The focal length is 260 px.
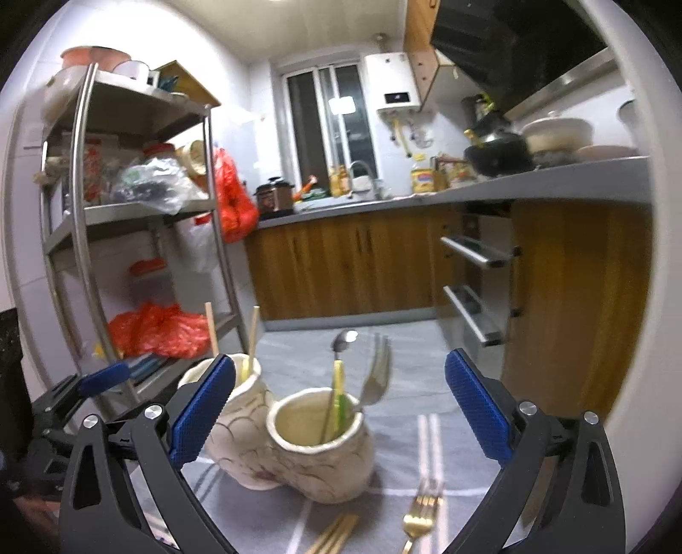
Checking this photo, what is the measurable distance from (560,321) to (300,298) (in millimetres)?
1554

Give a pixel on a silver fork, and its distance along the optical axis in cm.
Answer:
(377, 375), 19.3 cm

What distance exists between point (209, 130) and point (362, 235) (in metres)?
1.04

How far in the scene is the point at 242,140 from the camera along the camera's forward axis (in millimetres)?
1680

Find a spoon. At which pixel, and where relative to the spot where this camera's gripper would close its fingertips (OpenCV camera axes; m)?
(343,341), offset (0.000, 0.019, 0.112)

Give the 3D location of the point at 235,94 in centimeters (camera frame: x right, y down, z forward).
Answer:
(-81.6, -143.5, 151.9)

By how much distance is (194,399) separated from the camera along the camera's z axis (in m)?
0.07

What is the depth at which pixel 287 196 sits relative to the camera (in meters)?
1.73

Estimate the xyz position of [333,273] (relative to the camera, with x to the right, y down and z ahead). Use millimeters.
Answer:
(-49, -52, 1647)

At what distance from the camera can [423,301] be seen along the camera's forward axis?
5.300 feet

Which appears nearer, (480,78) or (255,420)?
(255,420)

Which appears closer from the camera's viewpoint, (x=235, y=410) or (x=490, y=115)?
(x=235, y=410)

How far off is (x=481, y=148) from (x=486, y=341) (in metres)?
0.70

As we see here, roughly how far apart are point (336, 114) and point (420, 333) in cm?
190.6

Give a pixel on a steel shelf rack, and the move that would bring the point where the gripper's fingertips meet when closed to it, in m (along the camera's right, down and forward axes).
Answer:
(128,214), offset (-0.507, -0.194, 0.325)

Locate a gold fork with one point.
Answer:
[420, 515]

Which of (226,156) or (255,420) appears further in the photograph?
(226,156)

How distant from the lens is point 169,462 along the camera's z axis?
4.3cm

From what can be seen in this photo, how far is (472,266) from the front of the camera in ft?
2.55

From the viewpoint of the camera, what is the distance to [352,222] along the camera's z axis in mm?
1541

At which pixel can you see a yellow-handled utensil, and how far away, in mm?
(338, 383), 217 mm

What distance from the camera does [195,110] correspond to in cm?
66.6
